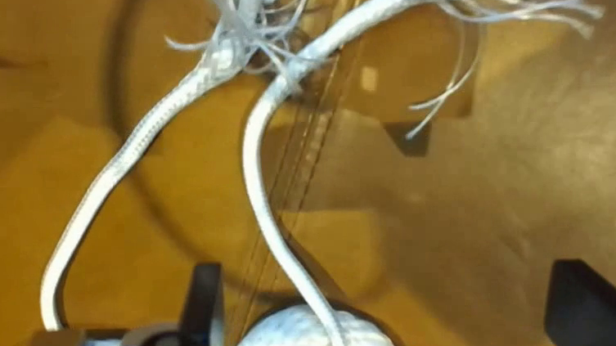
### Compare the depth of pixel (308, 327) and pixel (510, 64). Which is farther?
pixel (308, 327)

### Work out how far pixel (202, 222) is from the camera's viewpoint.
about 22.5cm

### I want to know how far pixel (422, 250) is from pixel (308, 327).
about 5.5cm

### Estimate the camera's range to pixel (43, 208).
about 22.1cm

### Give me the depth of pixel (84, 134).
about 21.1cm

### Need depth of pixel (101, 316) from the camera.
about 24.0cm

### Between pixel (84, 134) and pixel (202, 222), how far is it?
about 5.3cm

